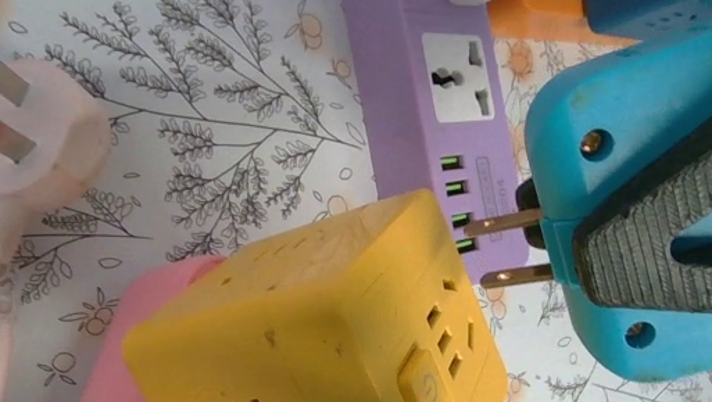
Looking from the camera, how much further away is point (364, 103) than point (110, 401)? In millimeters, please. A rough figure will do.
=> approx. 98 mm
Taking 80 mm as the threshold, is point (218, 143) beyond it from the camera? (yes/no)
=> yes
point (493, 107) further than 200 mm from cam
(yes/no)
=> yes
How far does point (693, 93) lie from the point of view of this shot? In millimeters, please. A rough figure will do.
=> approx. 105 mm
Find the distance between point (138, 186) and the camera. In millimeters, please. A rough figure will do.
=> approx. 184 mm
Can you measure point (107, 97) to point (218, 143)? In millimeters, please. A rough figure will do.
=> approx. 38 mm
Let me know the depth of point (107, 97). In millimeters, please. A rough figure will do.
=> approx. 182 mm
